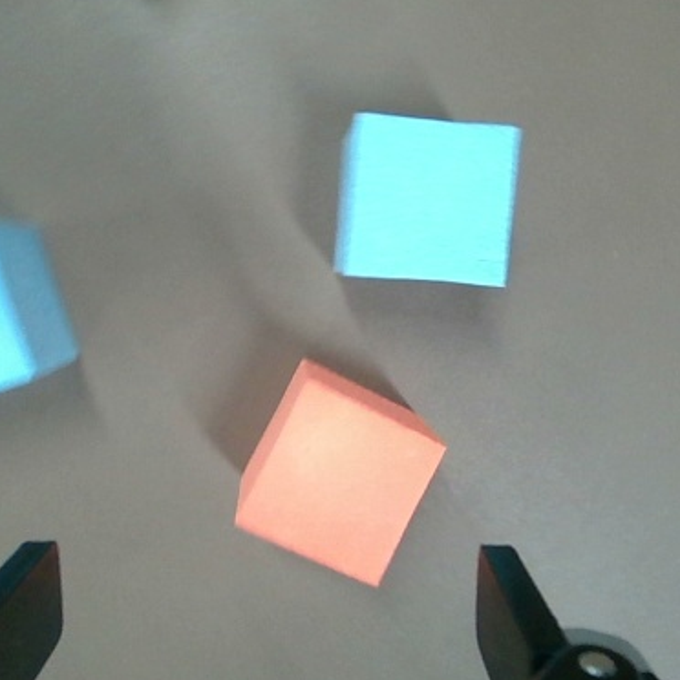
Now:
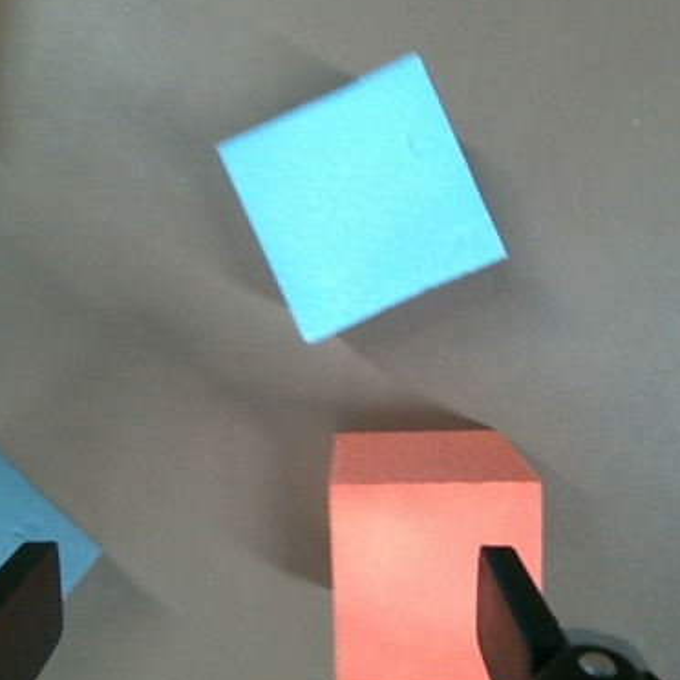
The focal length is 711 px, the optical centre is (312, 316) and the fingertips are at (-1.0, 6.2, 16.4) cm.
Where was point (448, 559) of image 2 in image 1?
[361, 472]
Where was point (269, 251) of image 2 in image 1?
[355, 200]
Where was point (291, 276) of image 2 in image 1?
[362, 224]
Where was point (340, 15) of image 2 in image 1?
[465, 71]
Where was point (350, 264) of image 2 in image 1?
[405, 237]
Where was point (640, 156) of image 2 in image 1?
[607, 278]
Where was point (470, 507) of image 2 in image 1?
[393, 443]
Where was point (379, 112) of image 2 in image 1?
[473, 152]
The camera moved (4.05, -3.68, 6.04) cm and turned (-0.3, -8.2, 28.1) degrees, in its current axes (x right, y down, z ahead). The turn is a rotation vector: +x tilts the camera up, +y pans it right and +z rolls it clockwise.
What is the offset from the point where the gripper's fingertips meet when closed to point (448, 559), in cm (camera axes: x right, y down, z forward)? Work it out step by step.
Match in image 1: (361, 472)
Lens distortion: small
Corrected for the turn = (361, 472) rotated by (0.3, 8.2, -28.1) degrees = (530, 405)
Disparity in y = 405 - 559 = -154 px
Pixels from centre = 405 - 316 = 89 px
Depth = (focal length * move down - pixels from centre * move ahead) / disparity = (711 * (-3.68) - 89 * 6.04) / (-154) = (-2616.48 - 537.56) / (-154) = -3154.04 / (-154) = 20.5 cm
Right of the camera = (x - centre x) * depth / focal length = (448 - 312) * 20.5 / 711 = 3.9 cm
Down from the camera = (y - centre y) * depth / focal length = (559 - 316) * 20.5 / 711 = 7.0 cm
From the fingertips = (right, down, depth) - fingertips = (3.9, 7.0, 20.5) - (-1.0, 6.2, 16.4) = (4.9, 0.8, 4.1) cm
If I closed now, would that point be between the fingertips? no
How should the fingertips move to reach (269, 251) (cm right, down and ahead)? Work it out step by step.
Match in image 1: (355, 200)
Lens distortion: small
Corrected for the turn = (355, 200) rotated by (0.3, 8.2, -28.1) degrees = (393, 163)
Disparity in x = 393 - 269 = 124 px
Pixels from centre = 393 - 312 = 81 px
Depth = (focal length * move right - pixels from centre * move ahead) / disparity = (711 * 4.05 - 81 * 6.04) / 124 = (2879.55 - 489.24) / 124 = 2390.31 / 124 = 19.3 cm
Right of the camera = (x - centre x) * depth / focal length = (269 - 312) * 19.3 / 711 = -1.2 cm
Down from the camera = (y - centre y) * depth / focal length = (251 - 316) * 19.3 / 711 = -1.8 cm
From the fingertips = (right, down, depth) - fingertips = (-1.2, -1.8, 19.3) - (-1.0, 6.2, 16.4) = (-0.2, -8.0, 2.9) cm
If I closed now, would that point be between the fingertips? no
